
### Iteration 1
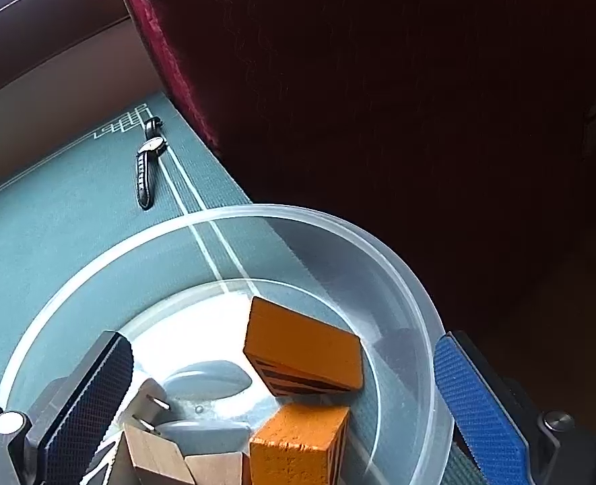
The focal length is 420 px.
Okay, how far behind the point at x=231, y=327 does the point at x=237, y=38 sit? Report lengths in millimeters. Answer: 148mm
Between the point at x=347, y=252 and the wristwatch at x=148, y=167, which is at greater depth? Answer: the wristwatch at x=148, y=167
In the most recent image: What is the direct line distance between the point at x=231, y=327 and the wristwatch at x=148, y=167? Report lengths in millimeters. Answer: 211mm

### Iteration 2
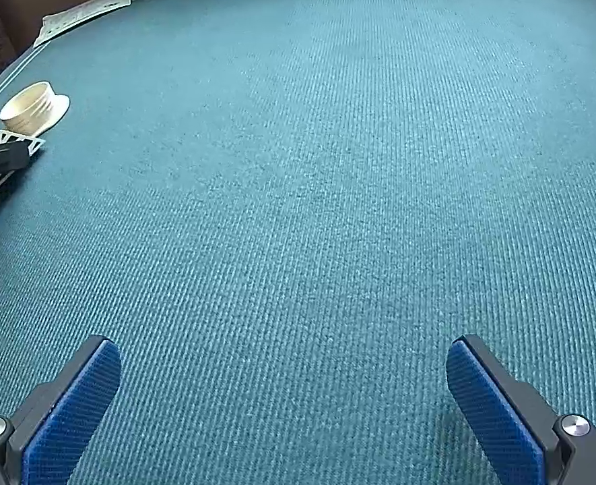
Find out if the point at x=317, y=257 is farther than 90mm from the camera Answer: yes

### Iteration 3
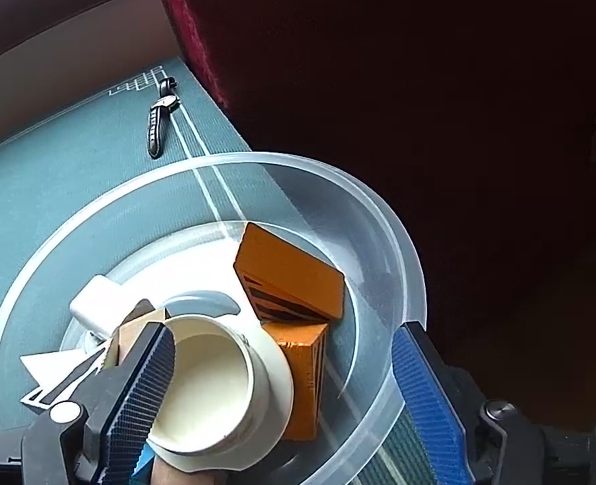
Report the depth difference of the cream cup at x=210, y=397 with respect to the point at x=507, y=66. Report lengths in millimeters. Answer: -406mm
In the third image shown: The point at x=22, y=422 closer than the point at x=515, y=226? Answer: yes
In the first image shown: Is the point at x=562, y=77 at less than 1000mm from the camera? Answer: yes
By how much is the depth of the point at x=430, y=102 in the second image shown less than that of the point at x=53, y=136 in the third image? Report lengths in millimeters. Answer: 247mm
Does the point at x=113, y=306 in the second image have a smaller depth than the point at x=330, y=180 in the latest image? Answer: yes
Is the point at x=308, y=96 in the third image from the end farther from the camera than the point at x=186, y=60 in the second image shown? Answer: yes
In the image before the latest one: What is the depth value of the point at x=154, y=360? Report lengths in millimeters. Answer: 145mm
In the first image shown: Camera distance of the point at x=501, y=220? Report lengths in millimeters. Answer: 712mm
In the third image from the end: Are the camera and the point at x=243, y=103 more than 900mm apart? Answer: no
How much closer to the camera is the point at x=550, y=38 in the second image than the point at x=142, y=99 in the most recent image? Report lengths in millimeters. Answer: 221mm
